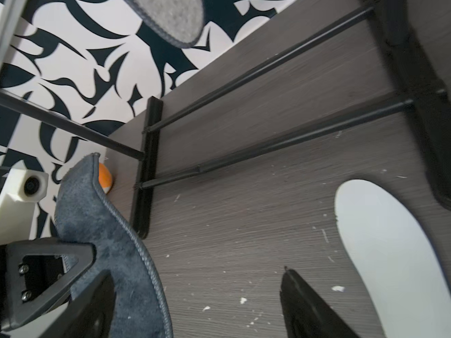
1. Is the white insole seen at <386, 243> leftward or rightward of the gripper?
I'd say right.
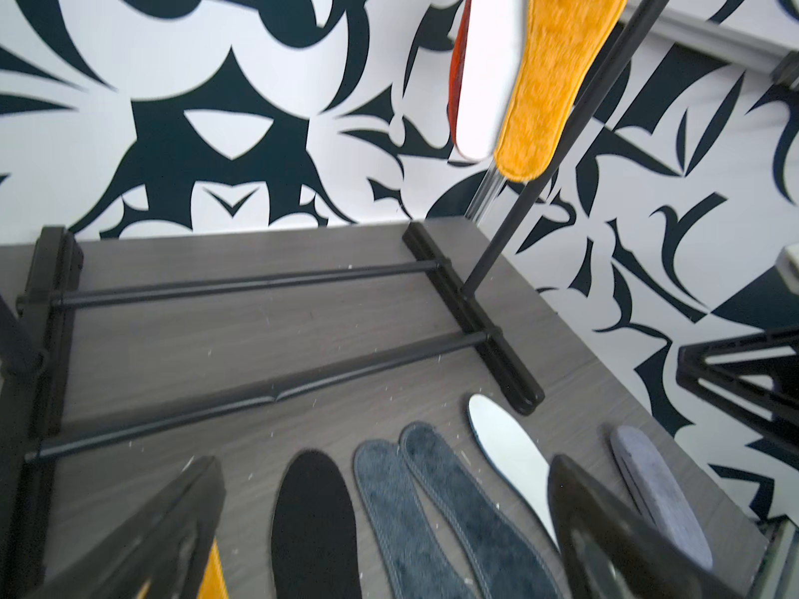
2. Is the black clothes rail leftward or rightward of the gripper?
I'd say left.
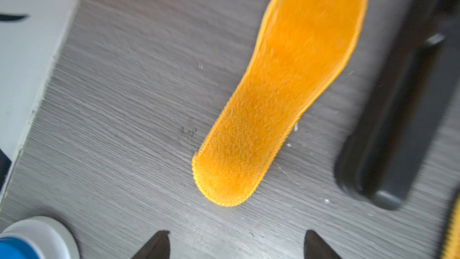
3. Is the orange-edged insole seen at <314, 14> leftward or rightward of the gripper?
I'd say right.
